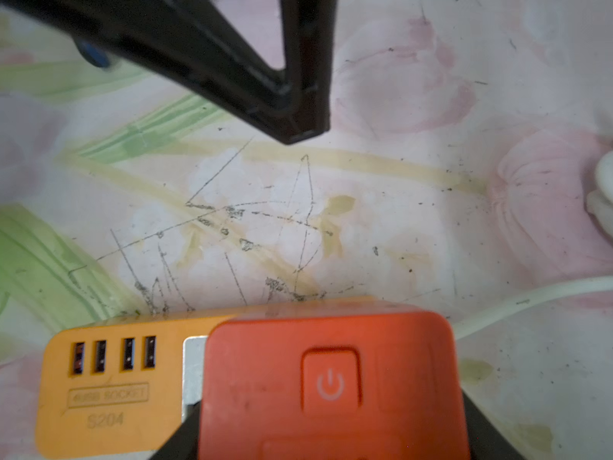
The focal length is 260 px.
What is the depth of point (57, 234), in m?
0.153
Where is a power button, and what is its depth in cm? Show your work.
Location: (331, 384)
Edges: (302, 383), (359, 382)
Apparent size = sqrt((359 - 302)^2 + (383 - 382)^2) = 57 px
True size ≈ 1.2 cm
Distance from the camera = focal length * true size / apparent size = 260 * 1.2 / 57 = 5.5 cm
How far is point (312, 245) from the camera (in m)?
0.156
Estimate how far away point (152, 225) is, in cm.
15.5
